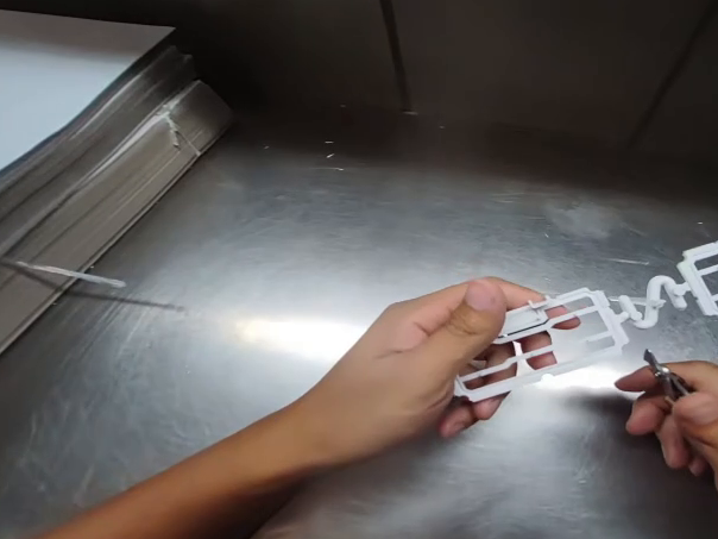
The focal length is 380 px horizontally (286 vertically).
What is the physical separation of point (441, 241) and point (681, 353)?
23.4cm

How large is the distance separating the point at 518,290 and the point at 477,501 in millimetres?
184

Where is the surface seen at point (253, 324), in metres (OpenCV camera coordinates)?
(-0.074, 0.056, 0.331)

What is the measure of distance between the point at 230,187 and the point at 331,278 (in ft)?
0.553

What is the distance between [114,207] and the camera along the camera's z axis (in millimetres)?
394

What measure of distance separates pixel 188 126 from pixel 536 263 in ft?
1.202

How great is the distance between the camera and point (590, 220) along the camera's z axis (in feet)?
1.023

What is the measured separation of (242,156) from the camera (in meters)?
0.447

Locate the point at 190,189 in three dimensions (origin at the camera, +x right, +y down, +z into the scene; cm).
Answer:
(-14.8, -10.0, 43.6)

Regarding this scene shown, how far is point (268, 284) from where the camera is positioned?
349 millimetres

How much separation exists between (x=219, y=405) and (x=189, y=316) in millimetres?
95

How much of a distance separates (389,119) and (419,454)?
42.7 centimetres

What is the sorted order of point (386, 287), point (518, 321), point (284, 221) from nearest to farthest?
point (518, 321) → point (386, 287) → point (284, 221)

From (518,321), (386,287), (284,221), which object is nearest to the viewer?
(518,321)

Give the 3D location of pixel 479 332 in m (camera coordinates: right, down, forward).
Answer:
(0.047, 0.034, 0.145)

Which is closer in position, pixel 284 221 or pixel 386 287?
pixel 386 287

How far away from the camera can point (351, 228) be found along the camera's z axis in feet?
1.192

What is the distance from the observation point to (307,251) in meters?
0.359

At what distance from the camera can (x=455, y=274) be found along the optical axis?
31.2cm

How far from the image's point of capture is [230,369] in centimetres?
31.5

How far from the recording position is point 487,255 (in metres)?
0.315
